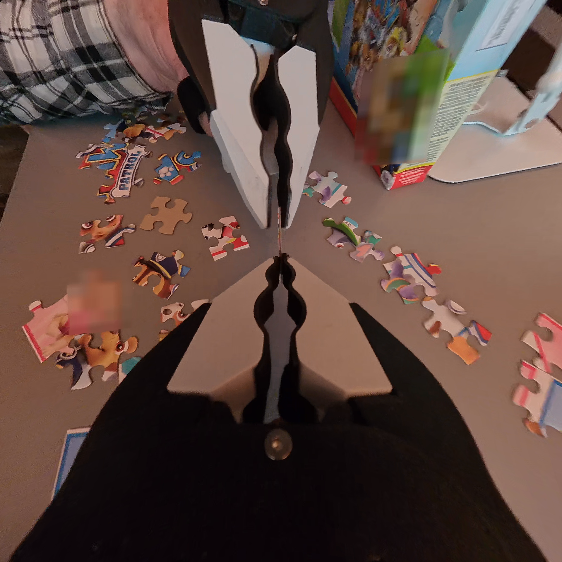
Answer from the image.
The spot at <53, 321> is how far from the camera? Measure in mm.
Maybe 187 mm.
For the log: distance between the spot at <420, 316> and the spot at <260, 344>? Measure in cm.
About 16.0 cm, straight-line.
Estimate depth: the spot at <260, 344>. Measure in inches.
The depth is 3.0 in.
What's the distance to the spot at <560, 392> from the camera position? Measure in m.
Around 0.164 m.
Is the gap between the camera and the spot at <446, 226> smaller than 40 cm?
yes
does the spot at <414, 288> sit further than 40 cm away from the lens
no
